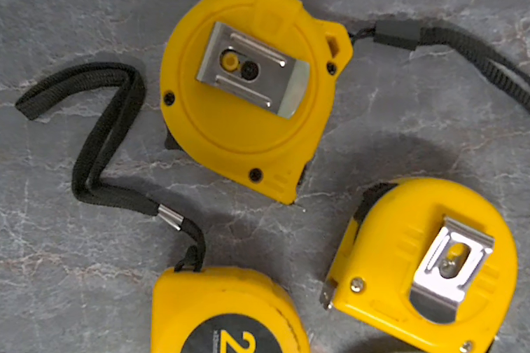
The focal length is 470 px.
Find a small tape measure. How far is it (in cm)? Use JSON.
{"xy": [424, 263], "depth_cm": 15.8}
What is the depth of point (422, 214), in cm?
15.9
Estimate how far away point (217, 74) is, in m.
0.148
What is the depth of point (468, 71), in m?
0.182
